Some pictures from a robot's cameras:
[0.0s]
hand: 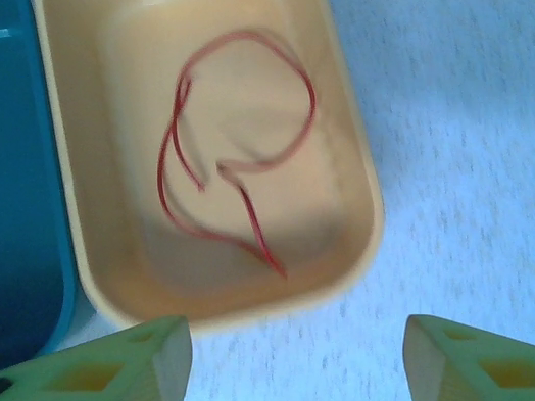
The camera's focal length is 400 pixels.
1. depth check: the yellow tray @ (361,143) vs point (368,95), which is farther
point (368,95)
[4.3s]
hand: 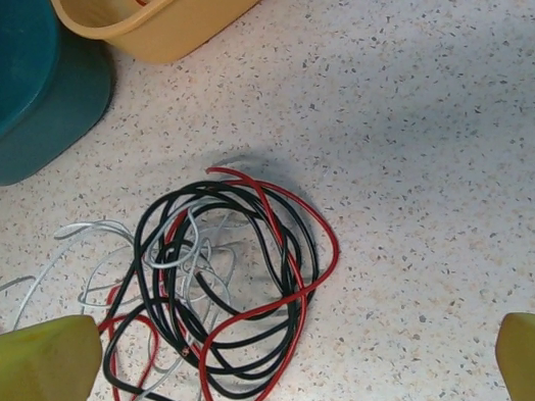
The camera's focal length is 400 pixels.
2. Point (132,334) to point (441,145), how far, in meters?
0.233 m
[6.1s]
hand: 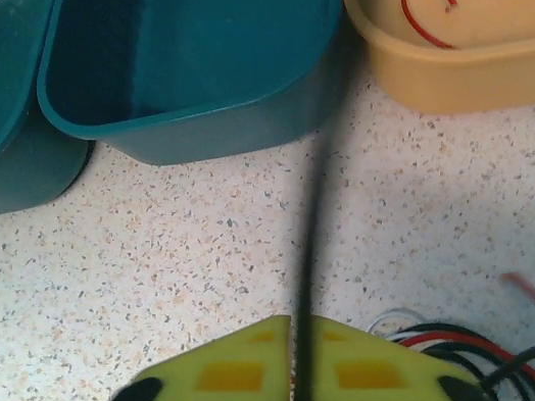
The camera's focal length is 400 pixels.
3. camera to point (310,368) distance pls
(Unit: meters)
0.068 m
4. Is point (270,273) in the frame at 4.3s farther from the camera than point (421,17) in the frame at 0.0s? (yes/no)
no
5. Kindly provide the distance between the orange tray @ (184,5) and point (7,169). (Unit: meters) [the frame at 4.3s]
0.178 m
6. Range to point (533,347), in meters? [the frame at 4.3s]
0.078 m
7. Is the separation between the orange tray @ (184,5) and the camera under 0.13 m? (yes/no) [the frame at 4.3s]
no
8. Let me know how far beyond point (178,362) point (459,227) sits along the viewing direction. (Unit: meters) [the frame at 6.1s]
0.119 m
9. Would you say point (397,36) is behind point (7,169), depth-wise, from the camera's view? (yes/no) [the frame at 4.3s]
no
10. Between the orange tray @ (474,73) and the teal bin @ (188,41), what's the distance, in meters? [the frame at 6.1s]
0.199 m
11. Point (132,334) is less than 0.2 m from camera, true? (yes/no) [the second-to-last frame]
no
